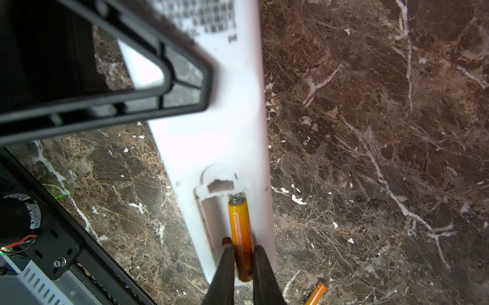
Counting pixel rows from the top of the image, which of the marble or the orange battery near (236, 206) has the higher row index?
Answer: the orange battery
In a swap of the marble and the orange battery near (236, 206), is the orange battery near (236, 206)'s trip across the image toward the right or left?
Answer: right
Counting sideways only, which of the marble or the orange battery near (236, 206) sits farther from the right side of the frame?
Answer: the orange battery
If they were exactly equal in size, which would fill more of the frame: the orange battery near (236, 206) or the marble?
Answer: the orange battery
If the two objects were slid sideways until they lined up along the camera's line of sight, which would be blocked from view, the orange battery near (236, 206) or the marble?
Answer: the marble
